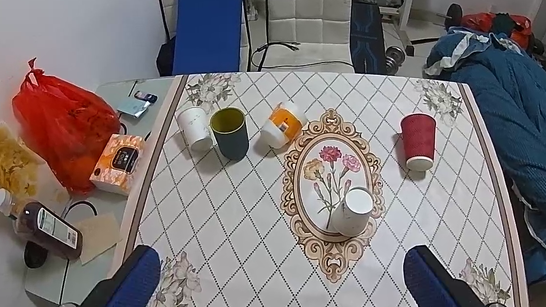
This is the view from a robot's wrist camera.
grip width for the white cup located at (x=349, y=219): 5.9 centimetres
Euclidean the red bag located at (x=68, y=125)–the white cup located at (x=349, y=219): 63.0 centimetres
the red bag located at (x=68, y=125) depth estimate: 55.2 centimetres
